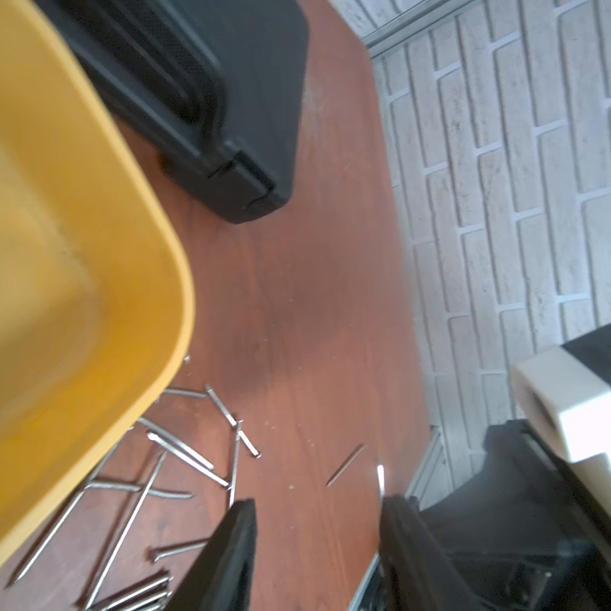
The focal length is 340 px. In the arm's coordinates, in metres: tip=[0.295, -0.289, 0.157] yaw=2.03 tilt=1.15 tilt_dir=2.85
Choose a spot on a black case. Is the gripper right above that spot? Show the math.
Black case: at (195, 68)
Spot straight below the gripper: (81, 467)
Error right in the picture ≈ 0.003 m
Error up in the picture ≈ 0.204 m
Picture right, in the arm's axes = (cos(yaw), sin(yaw)) = (cos(2.03), sin(2.03)) = (-0.443, 0.896)
Picture up, in the arm's axes = (-sin(yaw), cos(yaw)) = (-0.896, -0.443)
Move = error right × picture right + error up × picture up = 0.003 × (-0.443, 0.896) + 0.204 × (-0.896, -0.443) = (-0.184, -0.088) m
Target = tip + move = (0.295, -0.289) + (-0.184, -0.088) = (0.111, -0.377) m
Length of the move = √((-0.184)² + (-0.088)²) = 0.204 m
Lined up (within 0.02 m)? 0.204 ≥ 0.02, so no
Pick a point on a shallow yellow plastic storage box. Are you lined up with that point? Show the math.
Shallow yellow plastic storage box: at (19, 294)
Spot straight below the gripper: (81, 467)
Error right in the picture ≈ -0.039 m
Error up in the picture ≈ 0.075 m
Picture right, in the arm's axes = (cos(yaw), sin(yaw)) = (cos(2.03), sin(2.03)) = (-0.443, 0.896)
Picture up, in the arm's axes = (-sin(yaw), cos(yaw)) = (-0.896, -0.443)
Move = error right × picture right + error up × picture up = -0.039 × (-0.443, 0.896) + 0.075 × (-0.896, -0.443) = (-0.050, -0.068) m
Target = tip + move = (0.295, -0.289) + (-0.050, -0.068) = (0.245, -0.357) m
Length of the move = √((-0.050)² + (-0.068)²) = 0.084 m
Lined up (within 0.02 m)? 0.084 ≥ 0.02, so no
